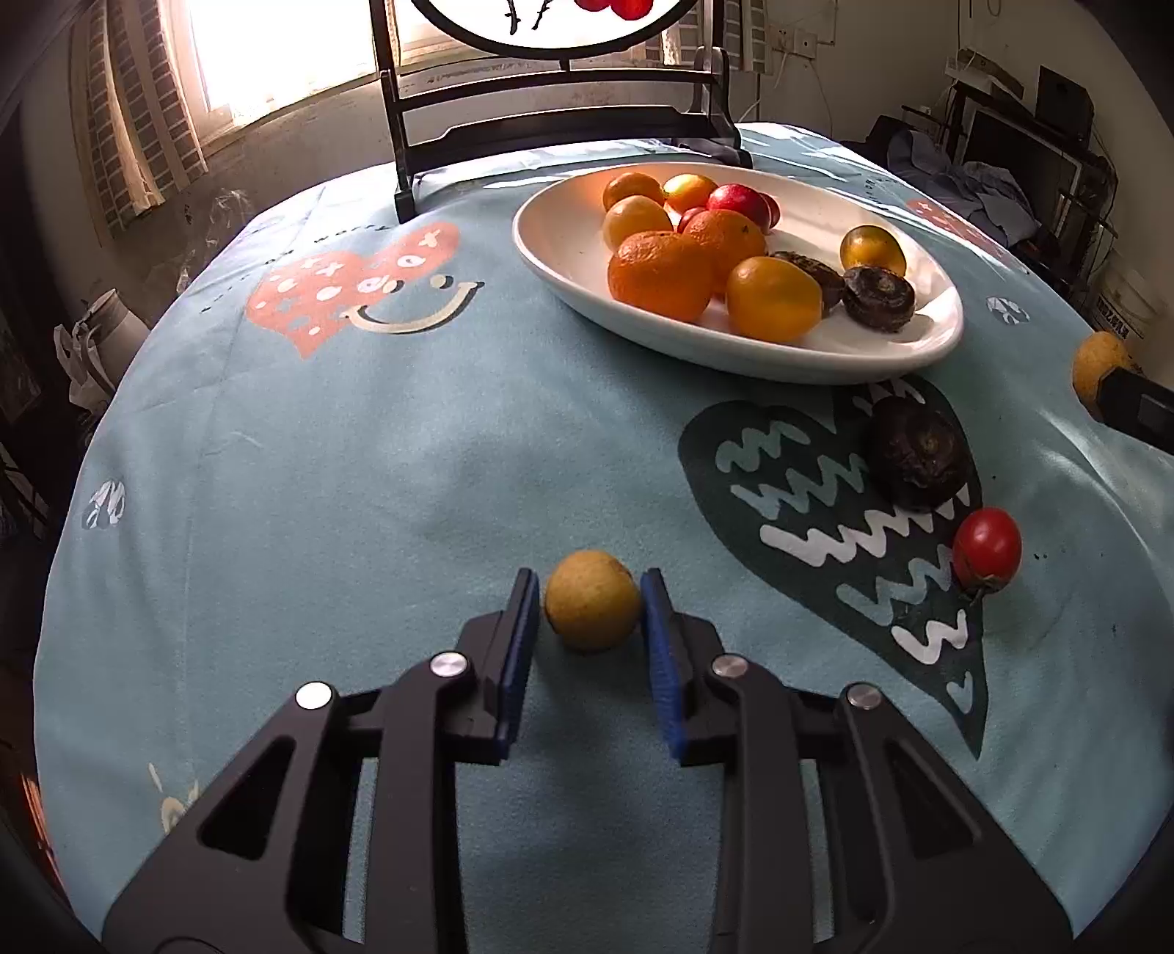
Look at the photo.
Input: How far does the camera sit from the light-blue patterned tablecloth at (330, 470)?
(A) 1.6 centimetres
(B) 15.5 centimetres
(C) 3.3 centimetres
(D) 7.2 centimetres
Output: (B) 15.5 centimetres
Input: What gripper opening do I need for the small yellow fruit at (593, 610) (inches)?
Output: 0.9 inches
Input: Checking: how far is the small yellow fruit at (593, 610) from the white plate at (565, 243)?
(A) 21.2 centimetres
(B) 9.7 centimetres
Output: (A) 21.2 centimetres
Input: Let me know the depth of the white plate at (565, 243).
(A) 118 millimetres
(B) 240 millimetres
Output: (B) 240 millimetres
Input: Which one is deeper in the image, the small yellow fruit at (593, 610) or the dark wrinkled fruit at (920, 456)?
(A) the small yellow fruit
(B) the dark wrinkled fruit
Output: (B) the dark wrinkled fruit
